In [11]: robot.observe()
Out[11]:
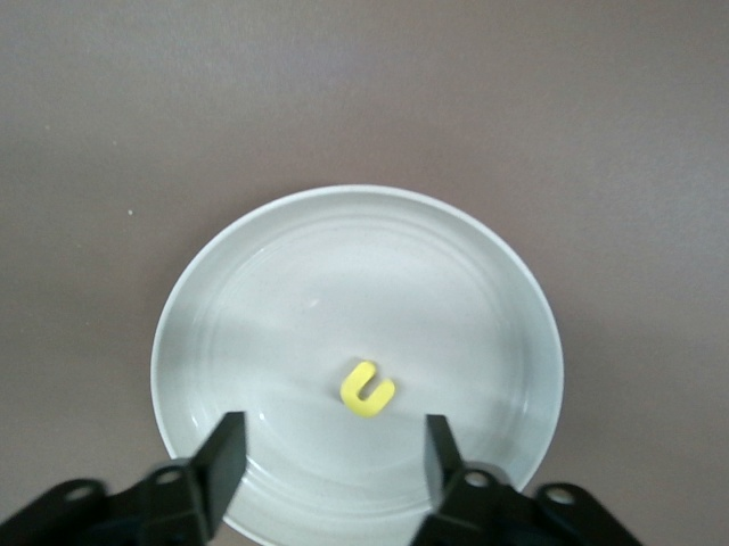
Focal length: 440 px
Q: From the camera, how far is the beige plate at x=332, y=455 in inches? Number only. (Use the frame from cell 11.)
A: 9.6
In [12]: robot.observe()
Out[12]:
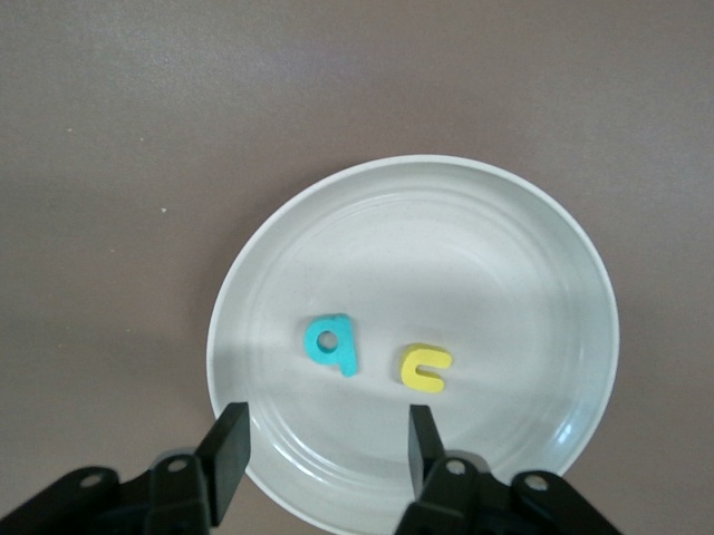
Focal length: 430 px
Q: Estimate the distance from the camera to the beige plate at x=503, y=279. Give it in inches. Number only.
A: 8.7
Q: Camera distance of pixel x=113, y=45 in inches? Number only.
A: 7.6
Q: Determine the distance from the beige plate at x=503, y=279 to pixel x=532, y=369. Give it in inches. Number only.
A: 2.1
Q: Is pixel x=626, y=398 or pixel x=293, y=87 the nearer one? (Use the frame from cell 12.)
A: pixel x=293, y=87
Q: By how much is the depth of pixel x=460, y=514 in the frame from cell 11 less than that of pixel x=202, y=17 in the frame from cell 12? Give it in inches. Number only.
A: 3.8
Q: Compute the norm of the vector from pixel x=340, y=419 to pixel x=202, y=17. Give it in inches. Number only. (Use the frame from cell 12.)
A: 8.2
